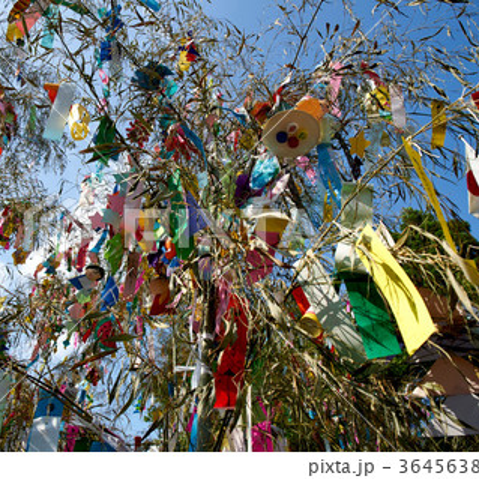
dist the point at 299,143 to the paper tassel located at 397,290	380 millimetres
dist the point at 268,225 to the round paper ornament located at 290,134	193 millimetres
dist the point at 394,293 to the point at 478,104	344 millimetres
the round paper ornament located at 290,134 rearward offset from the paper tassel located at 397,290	267 millimetres
